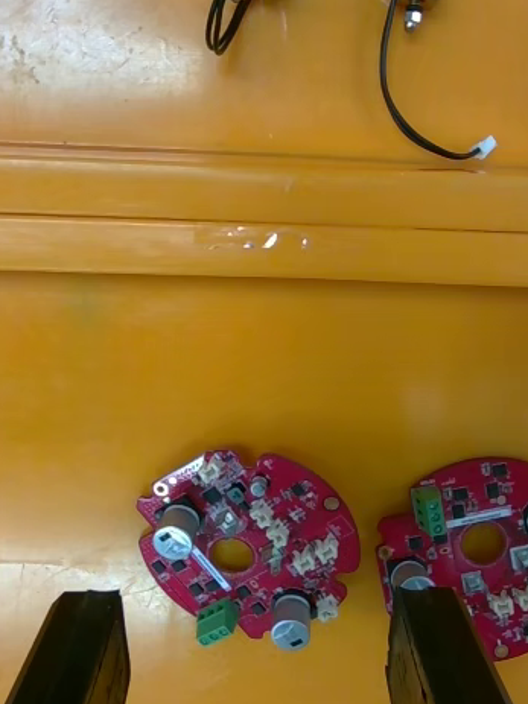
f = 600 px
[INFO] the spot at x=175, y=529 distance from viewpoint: 0.235 meters
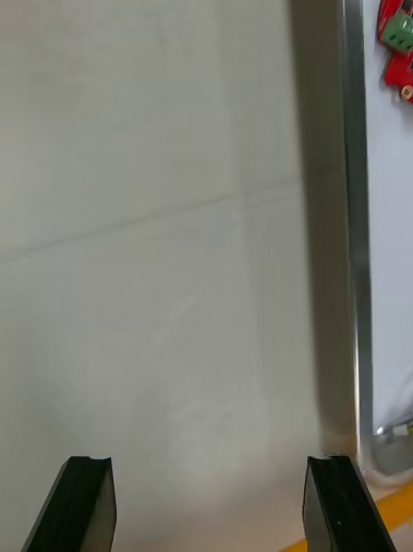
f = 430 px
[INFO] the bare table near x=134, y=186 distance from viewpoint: 0.188 meters
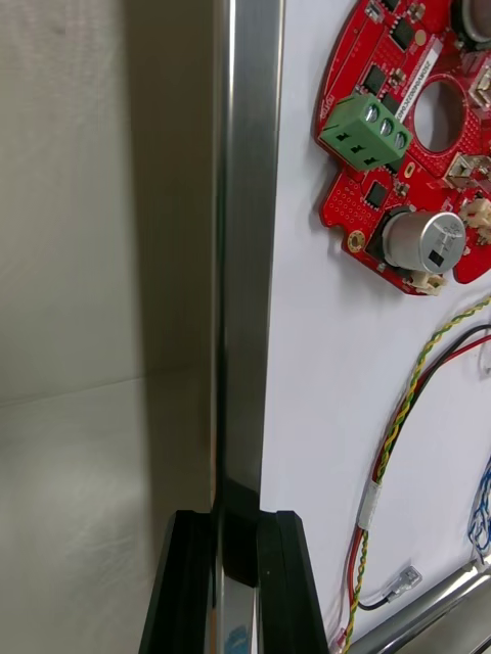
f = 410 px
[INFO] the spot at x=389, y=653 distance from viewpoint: 0.309 meters
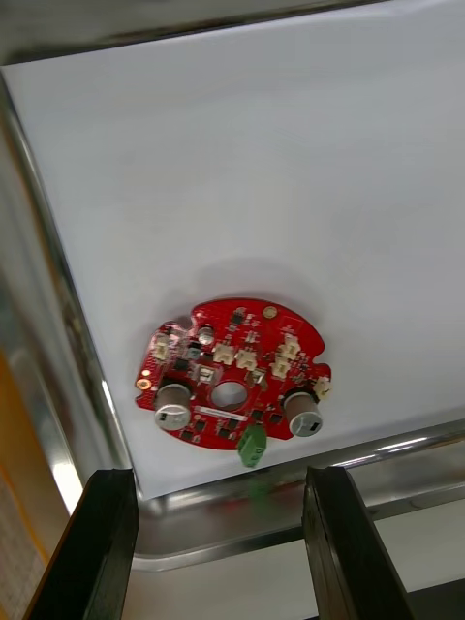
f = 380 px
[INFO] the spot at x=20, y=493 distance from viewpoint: 0.194 meters
